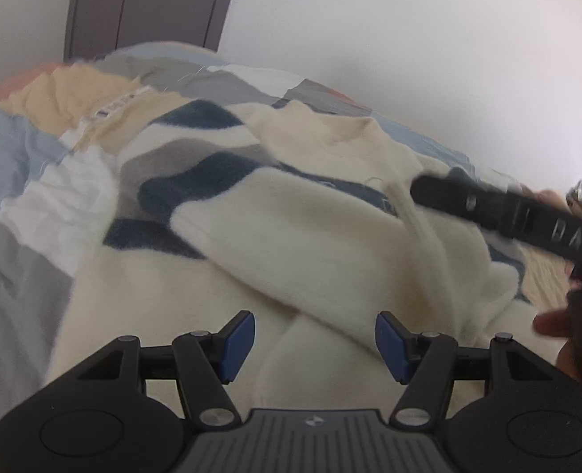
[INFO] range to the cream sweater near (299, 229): 26 cm
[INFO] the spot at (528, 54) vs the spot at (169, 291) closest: The spot at (169, 291)
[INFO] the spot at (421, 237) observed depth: 21 cm
